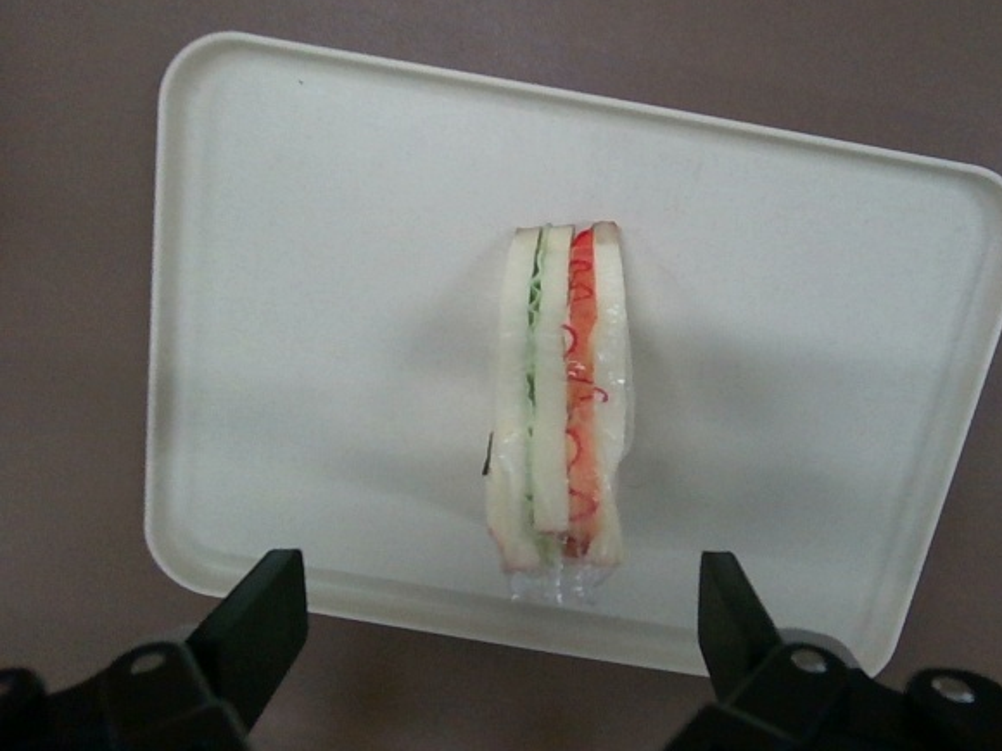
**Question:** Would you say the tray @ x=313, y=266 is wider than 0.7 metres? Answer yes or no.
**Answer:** No.

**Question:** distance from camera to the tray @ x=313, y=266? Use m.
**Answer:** Around 0.306 metres.

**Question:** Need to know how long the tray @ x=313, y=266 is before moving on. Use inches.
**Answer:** It measures roughly 15.0 inches.

